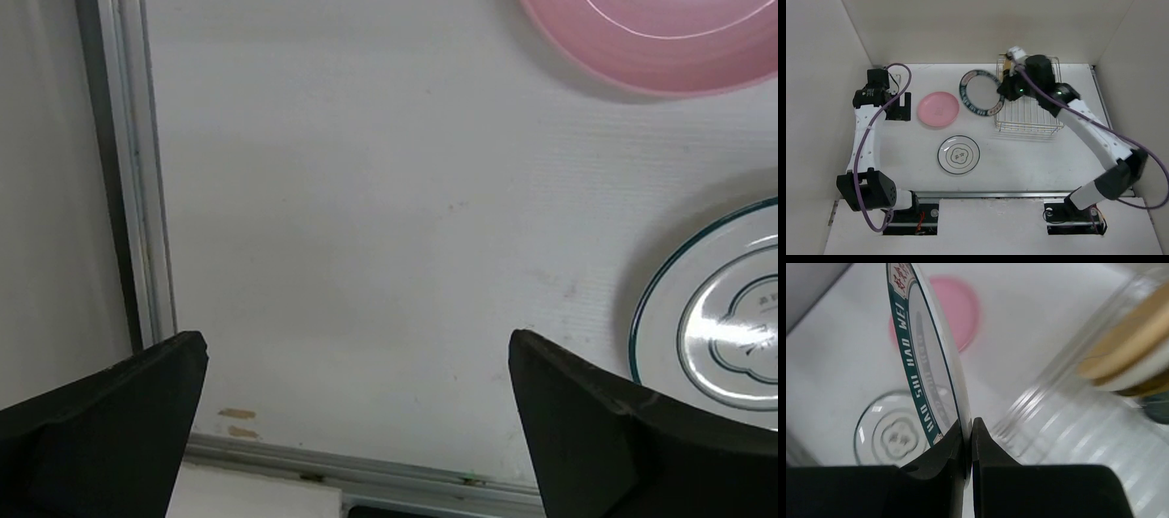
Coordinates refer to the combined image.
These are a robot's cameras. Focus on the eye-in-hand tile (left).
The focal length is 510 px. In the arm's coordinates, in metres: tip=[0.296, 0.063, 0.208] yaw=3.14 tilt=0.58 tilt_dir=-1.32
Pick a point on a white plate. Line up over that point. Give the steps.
White plate: pixel (736, 343)
Where the gripper would land: (414, 214)
Gap right in the image ≈ 0.208 m
Gap up in the image ≈ -0.079 m
Image right, in the arm's axes = (cos(yaw), sin(yaw)) = (cos(3.14), sin(3.14)) = (-1.000, 0.002)
Image up, in the arm's axes = (-sin(yaw), cos(yaw)) = (-0.002, -1.000)
Move = gap right · image right + gap up · image up = 0.208 · (-1.000, 0.002) + (-0.079) · (-0.002, -1.000) = (-0.208, 0.079) m
Goal = tip + move = (0.296, 0.063) + (-0.208, 0.079) = (0.088, 0.142) m
Distance to move = √((-0.208)² + 0.079²) = 0.222 m
Lined up before the move (within 0.02 m)? 0.222 ≥ 0.02, so no
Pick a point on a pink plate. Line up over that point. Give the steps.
Pink plate: pixel (658, 16)
Where the gripper would land: (414, 214)
Gap right in the image ≈ 0.129 m
Gap up in the image ≈ 0.110 m
Image right, in the arm's axes = (cos(yaw), sin(yaw)) = (cos(3.14), sin(3.14)) = (-1.000, 0.002)
Image up, in the arm's axes = (-sin(yaw), cos(yaw)) = (-0.002, -1.000)
Move = gap right · image right + gap up · image up = 0.129 · (-1.000, 0.002) + 0.110 · (-0.002, -1.000) = (-0.129, -0.110) m
Goal = tip + move = (0.296, 0.063) + (-0.129, -0.110) = (0.167, -0.047) m
Distance to move = √((-0.129)² + (-0.110)²) = 0.170 m
Lined up before the move (within 0.02 m)? 0.170 ≥ 0.02, so no
